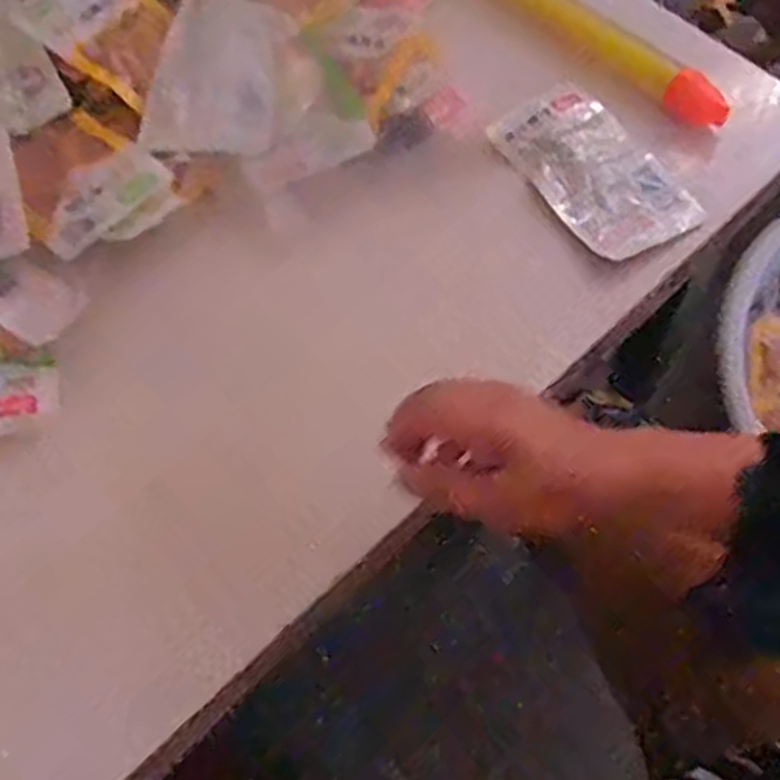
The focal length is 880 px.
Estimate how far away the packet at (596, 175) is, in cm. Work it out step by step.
Opposite edges: (525, 105), (666, 245)
Physical span ≈ 12.8 cm
Span in the image = √((666 - 525)² + (245 - 105)²) = 199 px
Distance from the camera = focal length · physical span / span in the image = 880 · 12.8 / 199 = 56.6 cm
